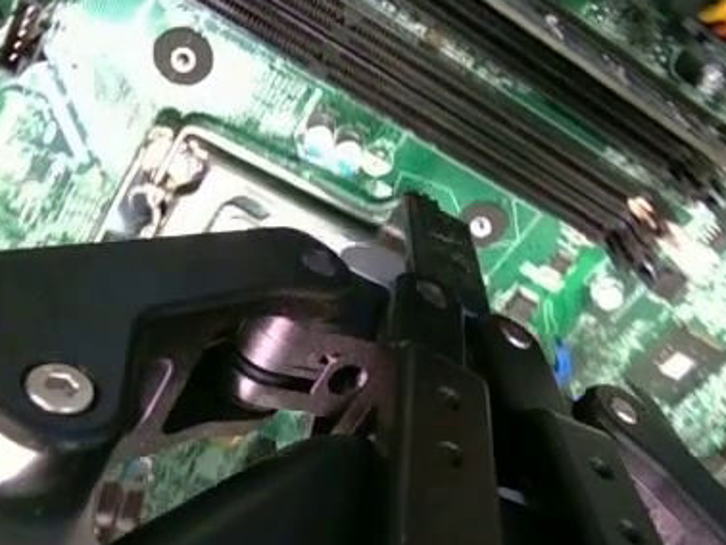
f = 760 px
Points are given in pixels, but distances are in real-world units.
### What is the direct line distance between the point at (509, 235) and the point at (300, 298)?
Around 0.086 metres, point to point.

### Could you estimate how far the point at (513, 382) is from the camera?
0.115 metres from the camera.

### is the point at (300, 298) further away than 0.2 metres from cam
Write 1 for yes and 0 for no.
0

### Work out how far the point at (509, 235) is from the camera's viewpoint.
It's 0.180 metres away.

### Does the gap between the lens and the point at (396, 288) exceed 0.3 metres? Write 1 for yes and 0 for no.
0

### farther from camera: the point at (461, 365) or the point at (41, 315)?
The more distant is the point at (461, 365).

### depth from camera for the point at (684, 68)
About 0.154 metres.

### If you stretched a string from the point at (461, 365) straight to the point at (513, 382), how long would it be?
Around 0.012 metres, point to point.

